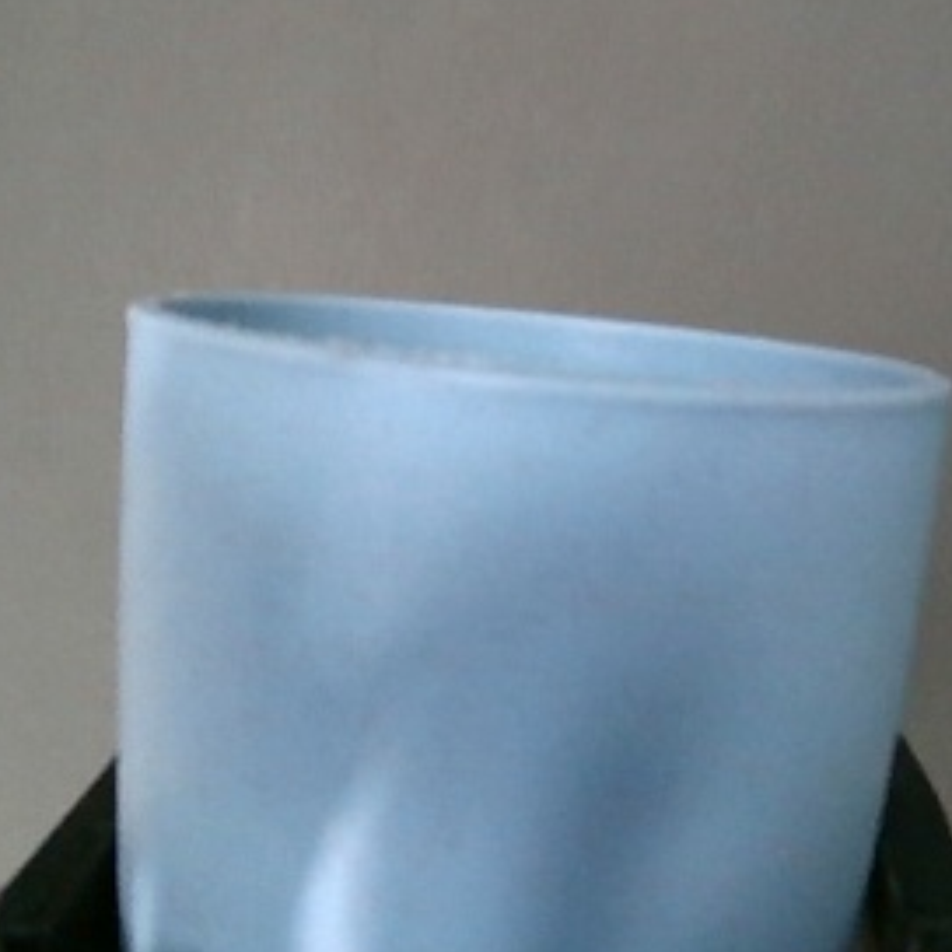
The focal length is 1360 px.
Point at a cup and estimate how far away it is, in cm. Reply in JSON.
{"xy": [523, 610], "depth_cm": 9.4}
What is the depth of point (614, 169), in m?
0.466
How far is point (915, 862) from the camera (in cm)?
12.5
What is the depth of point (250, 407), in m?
0.097
